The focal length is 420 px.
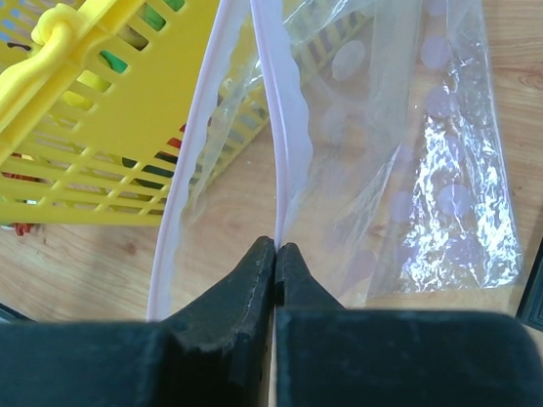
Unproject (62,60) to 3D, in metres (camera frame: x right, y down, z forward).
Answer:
(-0.101, -0.069, 0.205)

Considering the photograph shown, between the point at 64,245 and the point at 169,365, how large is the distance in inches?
20.34

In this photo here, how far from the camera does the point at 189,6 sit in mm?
246

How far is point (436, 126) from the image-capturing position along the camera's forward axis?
1.153ft

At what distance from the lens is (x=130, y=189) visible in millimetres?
342

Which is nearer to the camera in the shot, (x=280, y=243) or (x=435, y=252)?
(x=280, y=243)

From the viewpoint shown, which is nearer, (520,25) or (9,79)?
(9,79)

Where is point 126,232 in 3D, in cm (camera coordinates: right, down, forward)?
(-15.8, 3.2, 46.8)

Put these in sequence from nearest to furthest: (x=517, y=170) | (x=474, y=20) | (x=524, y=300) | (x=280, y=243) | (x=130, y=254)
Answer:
(x=280, y=243) → (x=524, y=300) → (x=517, y=170) → (x=474, y=20) → (x=130, y=254)

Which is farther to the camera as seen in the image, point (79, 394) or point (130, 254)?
point (130, 254)

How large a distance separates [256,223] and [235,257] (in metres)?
0.039

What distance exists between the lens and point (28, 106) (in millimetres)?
217

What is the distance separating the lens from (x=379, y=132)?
36.7 cm

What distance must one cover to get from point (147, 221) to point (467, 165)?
28.7 cm

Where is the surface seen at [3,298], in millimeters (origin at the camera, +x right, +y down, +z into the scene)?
(-323, 114, 521)

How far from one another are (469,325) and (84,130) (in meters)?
0.271

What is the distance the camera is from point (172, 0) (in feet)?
0.802

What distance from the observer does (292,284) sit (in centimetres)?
9.9

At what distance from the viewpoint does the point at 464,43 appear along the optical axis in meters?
0.355

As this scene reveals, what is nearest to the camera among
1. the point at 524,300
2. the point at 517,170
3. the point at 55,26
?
the point at 55,26

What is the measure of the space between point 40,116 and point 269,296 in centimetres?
18.4

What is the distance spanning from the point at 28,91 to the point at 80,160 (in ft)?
0.257

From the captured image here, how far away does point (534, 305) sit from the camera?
0.891 ft
